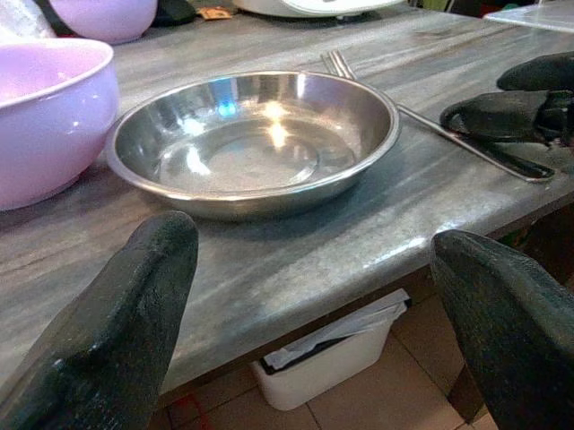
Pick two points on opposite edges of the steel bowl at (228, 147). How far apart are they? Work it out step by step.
True span ≈ 14.3 cm
Edge pixels: (108, 160), (398, 131)
Apparent span = √((398 - 108)² + (160 - 131)²) = 291 px
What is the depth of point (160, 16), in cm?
53.5
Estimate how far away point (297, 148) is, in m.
0.225
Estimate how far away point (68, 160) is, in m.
0.185
